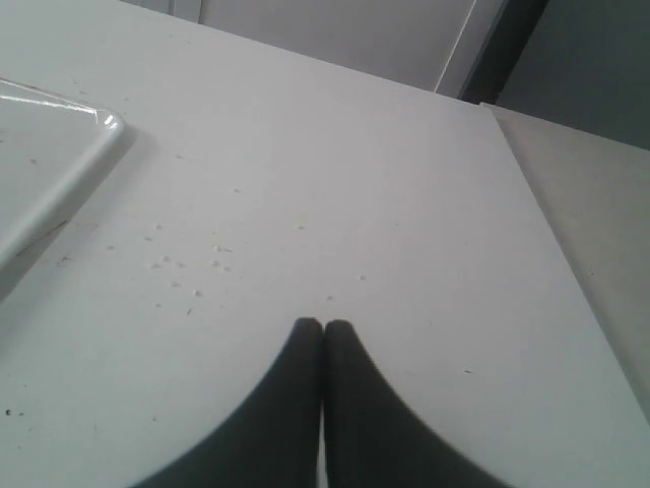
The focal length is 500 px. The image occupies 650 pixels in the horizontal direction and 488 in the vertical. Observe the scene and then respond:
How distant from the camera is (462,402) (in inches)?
11.22

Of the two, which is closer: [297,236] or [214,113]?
[297,236]

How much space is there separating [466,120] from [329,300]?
15.40 inches

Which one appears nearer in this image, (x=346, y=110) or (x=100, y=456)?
(x=100, y=456)

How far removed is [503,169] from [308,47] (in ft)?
1.32

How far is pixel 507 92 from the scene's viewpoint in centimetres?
77.4

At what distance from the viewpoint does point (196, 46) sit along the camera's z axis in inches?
23.40

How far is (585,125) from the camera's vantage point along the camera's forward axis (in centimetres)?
76.9

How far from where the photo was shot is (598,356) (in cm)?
34.0

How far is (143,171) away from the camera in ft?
1.25

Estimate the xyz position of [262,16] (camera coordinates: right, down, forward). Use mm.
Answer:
(-95, -319, 785)

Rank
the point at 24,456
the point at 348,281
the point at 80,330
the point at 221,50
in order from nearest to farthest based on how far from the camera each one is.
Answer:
the point at 24,456 < the point at 80,330 < the point at 348,281 < the point at 221,50

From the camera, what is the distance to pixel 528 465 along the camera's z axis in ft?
0.86

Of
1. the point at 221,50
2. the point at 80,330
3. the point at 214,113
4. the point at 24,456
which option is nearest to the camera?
the point at 24,456

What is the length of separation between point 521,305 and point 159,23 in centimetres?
52.2

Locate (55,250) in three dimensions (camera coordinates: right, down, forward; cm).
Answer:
(-16.0, 1.7, 30.1)

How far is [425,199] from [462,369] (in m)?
0.19

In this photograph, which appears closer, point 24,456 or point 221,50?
point 24,456

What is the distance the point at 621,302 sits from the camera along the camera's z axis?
39.8 cm

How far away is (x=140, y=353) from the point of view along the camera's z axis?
260 mm

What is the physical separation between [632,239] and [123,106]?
1.601 feet

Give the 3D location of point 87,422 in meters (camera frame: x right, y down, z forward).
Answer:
(-0.106, 0.090, 0.227)

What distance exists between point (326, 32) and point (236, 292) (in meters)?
0.58
